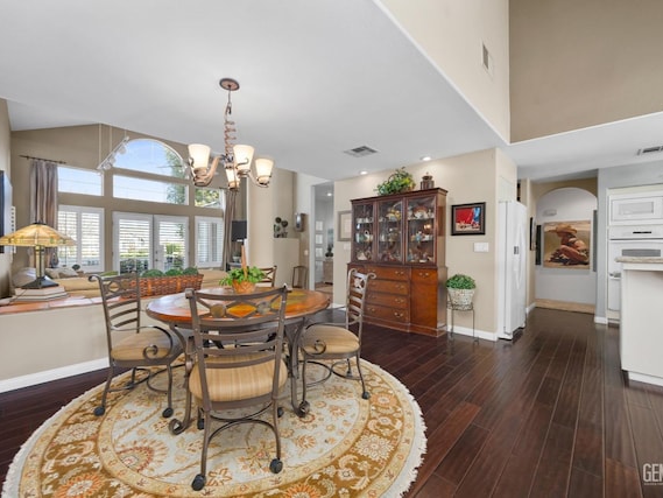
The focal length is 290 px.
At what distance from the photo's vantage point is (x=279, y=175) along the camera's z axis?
8.18 m

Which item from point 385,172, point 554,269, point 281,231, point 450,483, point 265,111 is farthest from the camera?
point 281,231

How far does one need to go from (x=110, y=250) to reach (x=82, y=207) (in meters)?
1.09

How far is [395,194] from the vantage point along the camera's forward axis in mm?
4472

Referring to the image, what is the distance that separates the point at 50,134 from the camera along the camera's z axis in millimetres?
5760

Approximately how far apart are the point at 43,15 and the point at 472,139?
12.9 ft

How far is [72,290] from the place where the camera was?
3458 mm

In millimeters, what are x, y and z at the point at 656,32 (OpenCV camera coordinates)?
(3205, -2148, 3072)

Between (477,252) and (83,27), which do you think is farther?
(477,252)

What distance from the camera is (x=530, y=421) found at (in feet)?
6.92

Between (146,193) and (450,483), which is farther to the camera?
(146,193)

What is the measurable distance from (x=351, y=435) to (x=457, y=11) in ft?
11.5

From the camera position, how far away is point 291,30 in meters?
1.77

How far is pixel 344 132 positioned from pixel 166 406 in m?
3.14

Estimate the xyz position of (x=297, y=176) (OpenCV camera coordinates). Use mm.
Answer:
(-1025, -2132, 8533)

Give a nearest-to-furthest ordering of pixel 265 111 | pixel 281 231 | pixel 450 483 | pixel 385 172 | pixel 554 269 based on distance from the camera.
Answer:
pixel 450 483, pixel 265 111, pixel 385 172, pixel 554 269, pixel 281 231

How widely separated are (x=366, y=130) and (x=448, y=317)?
2869 millimetres

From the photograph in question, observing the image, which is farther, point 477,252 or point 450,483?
point 477,252

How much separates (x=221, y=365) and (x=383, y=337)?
285 cm

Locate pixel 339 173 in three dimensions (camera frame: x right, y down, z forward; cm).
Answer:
(13, -136, 524)

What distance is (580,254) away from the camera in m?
6.03

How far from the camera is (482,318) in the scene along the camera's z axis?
4098mm

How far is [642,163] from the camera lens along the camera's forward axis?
4600 mm
